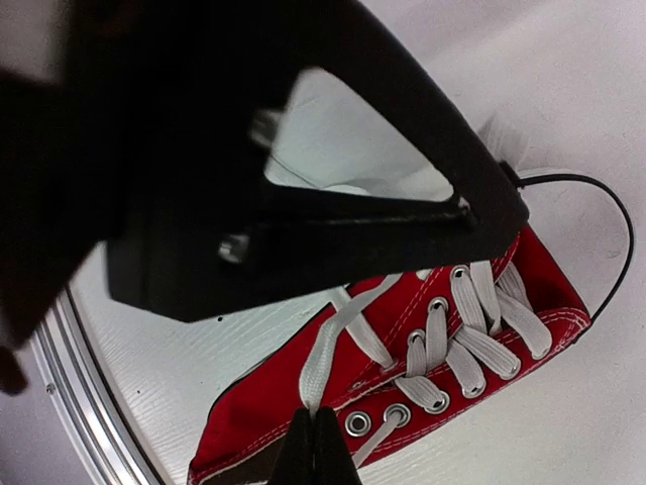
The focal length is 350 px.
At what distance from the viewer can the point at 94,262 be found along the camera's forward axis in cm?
25.3

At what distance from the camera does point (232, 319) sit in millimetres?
207

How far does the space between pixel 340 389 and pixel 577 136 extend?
7.15 inches

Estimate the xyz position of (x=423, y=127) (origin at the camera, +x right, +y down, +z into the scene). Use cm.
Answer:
(1.7, -1.9, 5.2)

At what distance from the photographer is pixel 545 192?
0.398 ft

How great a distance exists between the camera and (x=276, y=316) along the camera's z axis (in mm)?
198

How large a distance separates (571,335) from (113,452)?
0.331m

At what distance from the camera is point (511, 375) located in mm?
113

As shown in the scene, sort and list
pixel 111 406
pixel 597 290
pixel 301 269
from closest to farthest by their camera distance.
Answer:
1. pixel 301 269
2. pixel 597 290
3. pixel 111 406

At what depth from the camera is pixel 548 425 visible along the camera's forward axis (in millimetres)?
145

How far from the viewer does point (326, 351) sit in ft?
0.484

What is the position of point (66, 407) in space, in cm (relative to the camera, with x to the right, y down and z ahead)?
(-23.3, 15.3, 24.2)

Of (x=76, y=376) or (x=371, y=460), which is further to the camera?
(x=76, y=376)

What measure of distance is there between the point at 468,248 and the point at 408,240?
1.6cm

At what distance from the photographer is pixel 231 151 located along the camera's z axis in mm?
45

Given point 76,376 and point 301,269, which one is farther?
point 76,376

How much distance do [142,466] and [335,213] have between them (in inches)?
11.05

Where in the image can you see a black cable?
[630, 236]
